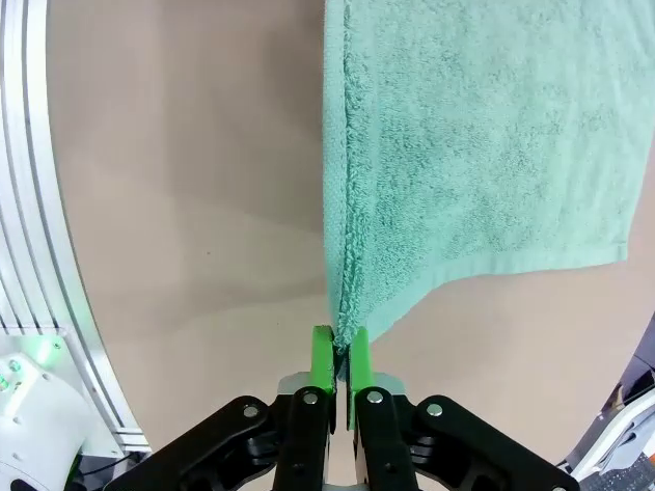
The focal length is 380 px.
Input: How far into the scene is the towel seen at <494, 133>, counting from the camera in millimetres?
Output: Approximately 188mm
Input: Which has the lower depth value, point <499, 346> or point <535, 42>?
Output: Point <535, 42>
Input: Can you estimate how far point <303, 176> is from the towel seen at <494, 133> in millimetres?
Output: Approximately 109mm
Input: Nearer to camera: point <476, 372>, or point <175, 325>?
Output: Point <175, 325>
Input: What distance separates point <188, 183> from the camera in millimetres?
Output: Approximately 187mm
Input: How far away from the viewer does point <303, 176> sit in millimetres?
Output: Approximately 198mm
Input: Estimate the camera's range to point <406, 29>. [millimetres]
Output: Approximately 159mm
